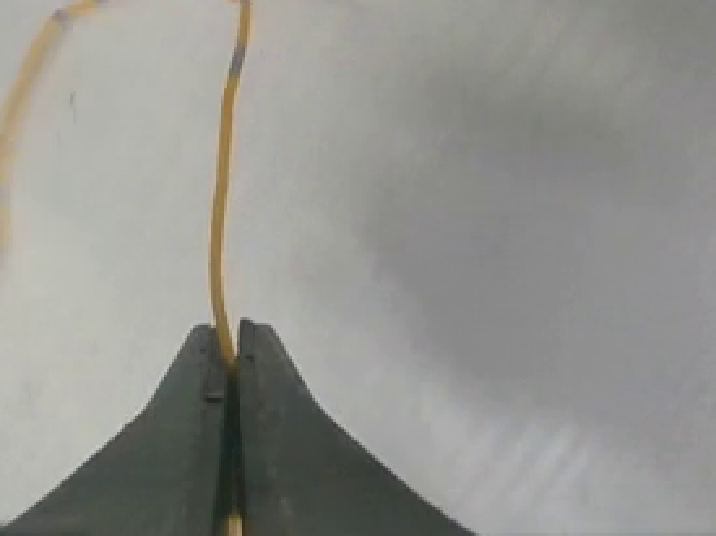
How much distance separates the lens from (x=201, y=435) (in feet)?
0.33

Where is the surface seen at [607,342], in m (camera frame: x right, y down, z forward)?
(0.042, 0.012, 0.179)

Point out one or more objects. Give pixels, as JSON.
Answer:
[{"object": "yellow strand", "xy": [222, 188]}]

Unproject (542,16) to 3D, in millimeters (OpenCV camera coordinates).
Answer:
(30, -42, 170)

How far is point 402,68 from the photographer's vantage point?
0.587 ft

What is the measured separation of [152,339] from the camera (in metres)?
0.21

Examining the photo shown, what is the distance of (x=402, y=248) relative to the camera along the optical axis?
0.611ft

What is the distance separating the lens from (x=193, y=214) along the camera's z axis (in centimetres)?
19.7

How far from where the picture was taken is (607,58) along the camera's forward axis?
0.555 ft

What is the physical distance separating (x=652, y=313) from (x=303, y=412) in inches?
3.46

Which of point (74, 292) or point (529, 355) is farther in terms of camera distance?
point (74, 292)

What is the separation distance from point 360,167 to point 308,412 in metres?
0.08

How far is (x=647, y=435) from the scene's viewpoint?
181mm

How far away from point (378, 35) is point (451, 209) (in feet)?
0.11

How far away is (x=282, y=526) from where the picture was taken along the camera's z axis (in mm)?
78

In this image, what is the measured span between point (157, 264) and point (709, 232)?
4.00 inches
